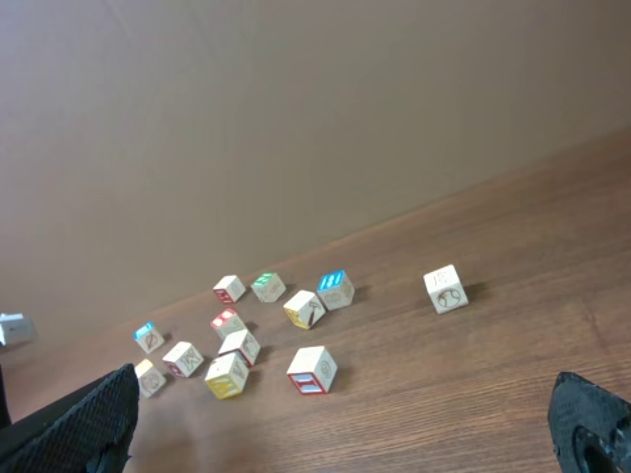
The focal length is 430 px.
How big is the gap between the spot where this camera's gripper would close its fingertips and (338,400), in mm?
287

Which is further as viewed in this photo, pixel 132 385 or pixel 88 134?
pixel 88 134

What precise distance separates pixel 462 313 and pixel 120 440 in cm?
33.4

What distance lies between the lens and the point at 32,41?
0.603 metres

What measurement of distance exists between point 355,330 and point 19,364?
32.36 inches

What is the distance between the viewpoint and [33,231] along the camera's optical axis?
75.2 centimetres

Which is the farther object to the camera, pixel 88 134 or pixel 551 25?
pixel 88 134

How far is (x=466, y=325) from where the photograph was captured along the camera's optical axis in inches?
14.24

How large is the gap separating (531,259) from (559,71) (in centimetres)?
27.5

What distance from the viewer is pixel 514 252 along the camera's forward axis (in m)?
0.412

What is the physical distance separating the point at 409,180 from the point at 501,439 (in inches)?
15.82

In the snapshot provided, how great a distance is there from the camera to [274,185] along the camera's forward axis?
2.105ft

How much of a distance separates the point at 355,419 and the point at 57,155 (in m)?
0.610

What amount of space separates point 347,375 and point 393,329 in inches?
2.46

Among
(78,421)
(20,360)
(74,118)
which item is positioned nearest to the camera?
(78,421)

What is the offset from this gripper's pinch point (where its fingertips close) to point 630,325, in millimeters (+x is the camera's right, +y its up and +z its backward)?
(212, -27, -184)

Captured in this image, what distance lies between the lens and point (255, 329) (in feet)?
1.779

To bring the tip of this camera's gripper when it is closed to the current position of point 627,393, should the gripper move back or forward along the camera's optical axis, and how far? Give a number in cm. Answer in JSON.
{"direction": "forward", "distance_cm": 14.8}

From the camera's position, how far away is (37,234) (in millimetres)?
754

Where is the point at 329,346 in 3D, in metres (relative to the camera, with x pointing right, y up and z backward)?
(0.015, -0.112, -0.434)

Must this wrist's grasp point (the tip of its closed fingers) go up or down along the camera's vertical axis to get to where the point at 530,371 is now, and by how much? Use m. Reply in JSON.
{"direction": "down", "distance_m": 0.061}

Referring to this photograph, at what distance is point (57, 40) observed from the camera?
0.597 metres

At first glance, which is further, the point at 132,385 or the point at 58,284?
the point at 58,284

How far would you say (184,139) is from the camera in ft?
2.075

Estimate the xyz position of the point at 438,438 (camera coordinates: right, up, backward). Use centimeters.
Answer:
(8.4, -13.7, -28.4)

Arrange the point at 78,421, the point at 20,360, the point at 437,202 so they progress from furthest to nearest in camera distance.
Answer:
the point at 20,360 → the point at 437,202 → the point at 78,421

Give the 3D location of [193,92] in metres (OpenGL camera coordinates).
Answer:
(-0.166, 0.199, -0.598)
